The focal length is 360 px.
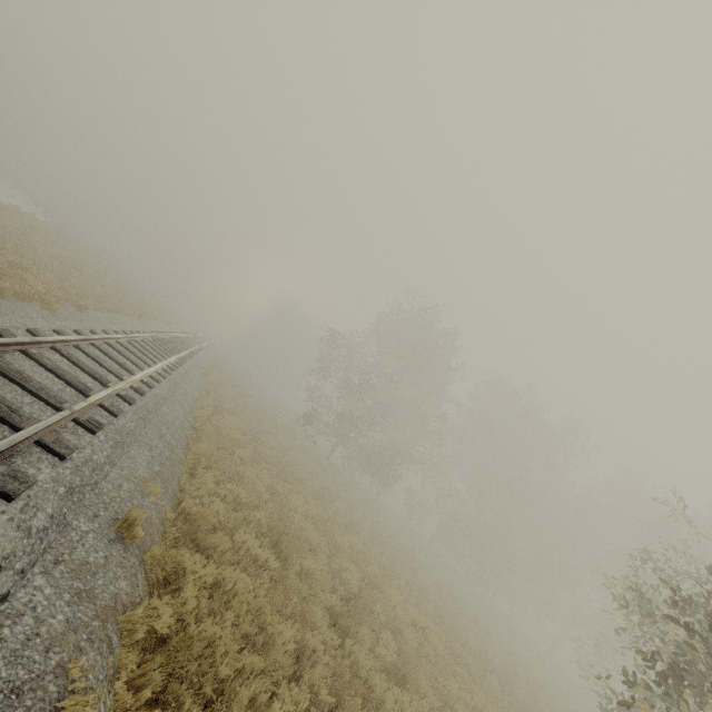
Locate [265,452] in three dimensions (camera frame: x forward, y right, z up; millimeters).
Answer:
(15195, -3870, -4107)

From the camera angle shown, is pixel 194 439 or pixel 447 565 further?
pixel 447 565

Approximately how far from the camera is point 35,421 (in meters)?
4.84

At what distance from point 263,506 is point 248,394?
73.3 feet

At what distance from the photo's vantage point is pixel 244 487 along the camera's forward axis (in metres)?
9.45

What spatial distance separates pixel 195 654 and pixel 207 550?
2815 mm

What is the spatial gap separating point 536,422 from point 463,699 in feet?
101

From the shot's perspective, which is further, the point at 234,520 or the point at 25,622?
the point at 234,520

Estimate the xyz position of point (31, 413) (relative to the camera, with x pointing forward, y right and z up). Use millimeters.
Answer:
(5086, -4633, -819)

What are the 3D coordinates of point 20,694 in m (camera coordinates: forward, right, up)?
(2.46, -2.32, -2.35)

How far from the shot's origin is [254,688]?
4.22 metres

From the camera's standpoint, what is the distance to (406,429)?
32.0 meters

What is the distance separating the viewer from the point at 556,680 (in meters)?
23.3

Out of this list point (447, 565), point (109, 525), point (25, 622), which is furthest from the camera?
point (447, 565)

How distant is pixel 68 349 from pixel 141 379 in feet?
7.95

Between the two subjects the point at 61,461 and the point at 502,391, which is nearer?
the point at 61,461

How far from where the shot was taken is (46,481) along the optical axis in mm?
4148

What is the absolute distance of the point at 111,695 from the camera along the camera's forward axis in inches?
123

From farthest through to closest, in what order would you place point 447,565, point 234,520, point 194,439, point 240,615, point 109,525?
point 447,565 → point 194,439 → point 234,520 → point 240,615 → point 109,525

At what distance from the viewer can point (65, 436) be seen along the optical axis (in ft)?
17.0

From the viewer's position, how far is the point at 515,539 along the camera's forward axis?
31.6 meters
